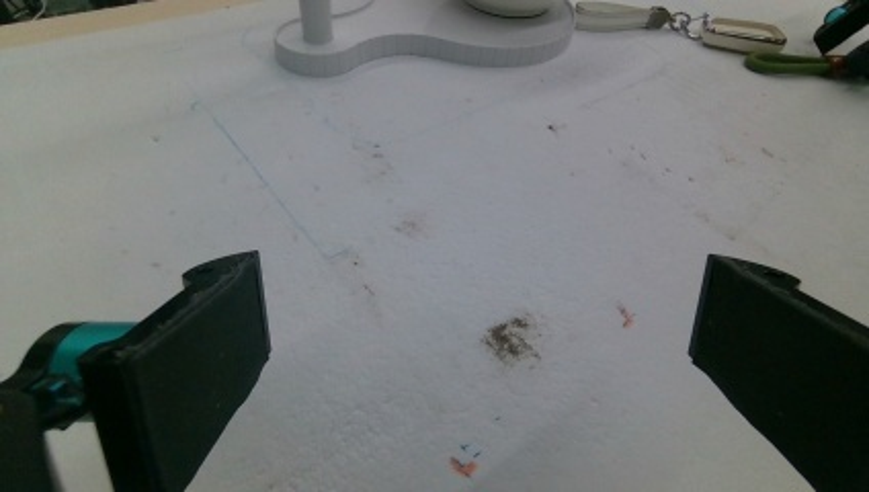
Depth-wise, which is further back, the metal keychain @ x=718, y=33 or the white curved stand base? metal keychain
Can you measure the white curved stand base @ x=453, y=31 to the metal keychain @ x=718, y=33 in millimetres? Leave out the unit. 236
